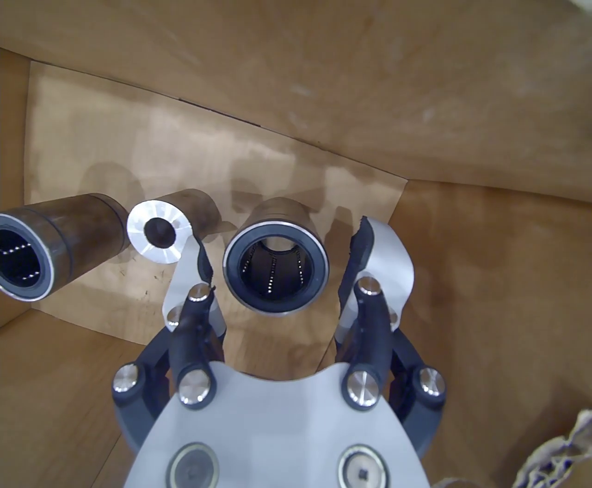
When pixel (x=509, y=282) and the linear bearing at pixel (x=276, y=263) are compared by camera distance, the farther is the linear bearing at pixel (x=276, y=263).
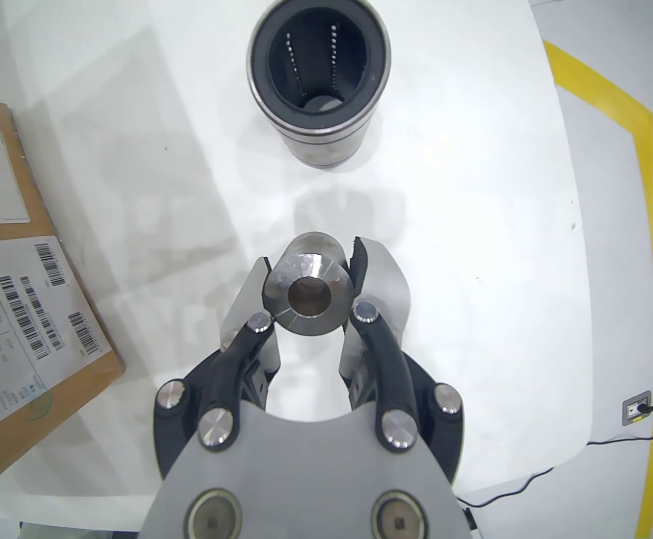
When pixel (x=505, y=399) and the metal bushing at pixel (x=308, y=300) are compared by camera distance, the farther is pixel (x=505, y=399).
